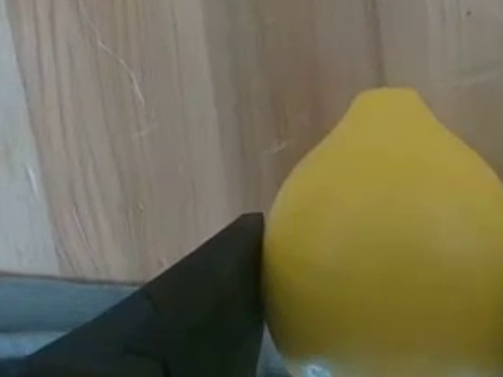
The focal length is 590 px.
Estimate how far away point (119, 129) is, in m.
0.13
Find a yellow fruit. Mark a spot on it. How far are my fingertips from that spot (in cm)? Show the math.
Where the fingertips would meet: at (390, 232), depth: about 10.9 cm
Yellow fruit: at (395, 249), depth: about 8.1 cm
Ahead = object depth - fingertip depth = 8.1 - 10.9 = -2.8 cm
Right of the fingertips: about -0.2 cm
Down from the fingertips: about -0.2 cm
Distance = sqrt(ahead^2 + right^2 + down^2) = sqrt((-2.8)^2 + (-0.2)^2 + (-0.2)^2) = 2.8 cm
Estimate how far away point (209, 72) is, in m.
0.12
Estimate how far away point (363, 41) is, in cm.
11.4
